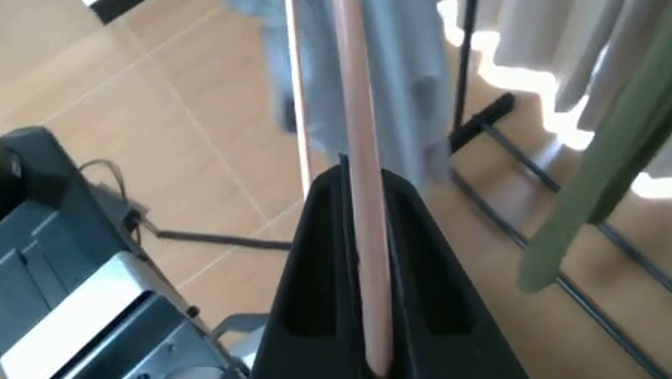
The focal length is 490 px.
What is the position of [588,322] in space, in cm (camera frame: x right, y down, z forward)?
(51.3, 27.1, 99.3)

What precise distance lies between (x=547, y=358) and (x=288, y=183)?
719 mm

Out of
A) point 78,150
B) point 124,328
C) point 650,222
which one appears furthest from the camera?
point 78,150

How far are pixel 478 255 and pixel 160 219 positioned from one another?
0.819m

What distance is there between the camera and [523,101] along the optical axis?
1213 millimetres

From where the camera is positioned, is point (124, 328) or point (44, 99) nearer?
point (124, 328)

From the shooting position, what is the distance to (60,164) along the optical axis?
47.7 centimetres

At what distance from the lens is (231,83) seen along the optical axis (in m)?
1.449

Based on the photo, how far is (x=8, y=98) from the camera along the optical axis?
1638mm

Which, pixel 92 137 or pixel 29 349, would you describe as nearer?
pixel 29 349

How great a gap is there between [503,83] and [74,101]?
51.41 inches

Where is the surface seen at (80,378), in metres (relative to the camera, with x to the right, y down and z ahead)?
(-0.209, 0.154, 0.388)

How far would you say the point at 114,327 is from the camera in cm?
39.6

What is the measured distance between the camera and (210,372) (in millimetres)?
386

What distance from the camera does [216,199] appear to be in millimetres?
1303

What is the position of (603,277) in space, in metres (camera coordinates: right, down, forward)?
(0.557, 0.184, 1.021)

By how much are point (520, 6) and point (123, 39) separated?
4.079 ft

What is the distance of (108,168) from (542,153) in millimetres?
1177

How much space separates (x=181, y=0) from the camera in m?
1.629

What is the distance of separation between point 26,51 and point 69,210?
160.5 centimetres

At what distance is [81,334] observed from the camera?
0.393 m

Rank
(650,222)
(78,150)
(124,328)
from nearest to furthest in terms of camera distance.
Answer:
1. (124,328)
2. (650,222)
3. (78,150)

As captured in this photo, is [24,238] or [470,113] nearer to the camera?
[24,238]
